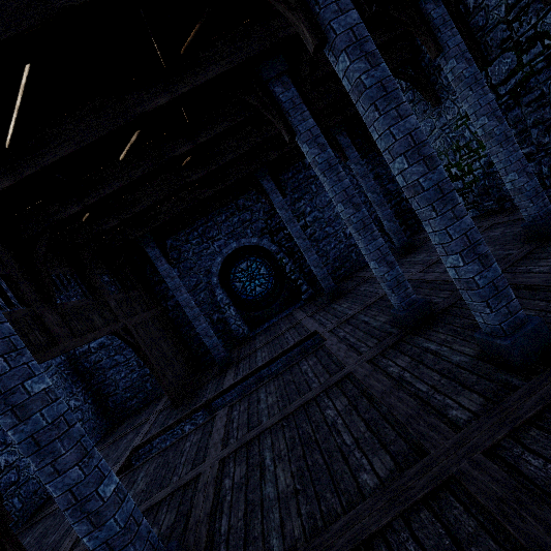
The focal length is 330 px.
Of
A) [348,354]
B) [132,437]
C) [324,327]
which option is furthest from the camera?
[132,437]

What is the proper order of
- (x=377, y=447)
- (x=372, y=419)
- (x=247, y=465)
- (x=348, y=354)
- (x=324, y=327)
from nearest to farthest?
(x=377, y=447), (x=372, y=419), (x=247, y=465), (x=348, y=354), (x=324, y=327)

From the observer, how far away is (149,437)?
30.8 ft

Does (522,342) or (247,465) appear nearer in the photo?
(522,342)

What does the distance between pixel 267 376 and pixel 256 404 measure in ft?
7.99

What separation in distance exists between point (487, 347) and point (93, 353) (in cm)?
1466

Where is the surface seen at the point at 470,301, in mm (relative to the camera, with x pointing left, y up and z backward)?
(-2266, -298, -3705)

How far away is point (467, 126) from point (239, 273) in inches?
418

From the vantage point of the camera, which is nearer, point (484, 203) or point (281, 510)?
point (281, 510)

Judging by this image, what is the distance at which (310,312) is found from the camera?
12.1 metres

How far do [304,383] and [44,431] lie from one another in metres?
4.45

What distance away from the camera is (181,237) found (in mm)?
14418

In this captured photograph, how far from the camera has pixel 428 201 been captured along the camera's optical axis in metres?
3.46

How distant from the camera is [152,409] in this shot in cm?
1253

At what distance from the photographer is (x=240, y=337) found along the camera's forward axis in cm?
1438

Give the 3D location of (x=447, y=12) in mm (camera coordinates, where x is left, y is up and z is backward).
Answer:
(-3203, 4889, -5942)

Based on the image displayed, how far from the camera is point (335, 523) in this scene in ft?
10.2

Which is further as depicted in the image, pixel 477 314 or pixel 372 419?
pixel 372 419

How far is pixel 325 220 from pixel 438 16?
30.3ft

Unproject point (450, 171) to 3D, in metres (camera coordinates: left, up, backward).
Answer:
(-6.24, 3.72, -11.41)

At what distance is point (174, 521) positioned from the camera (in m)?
4.84

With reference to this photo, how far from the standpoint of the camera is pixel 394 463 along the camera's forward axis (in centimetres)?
338

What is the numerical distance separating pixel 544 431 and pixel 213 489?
4.28 m
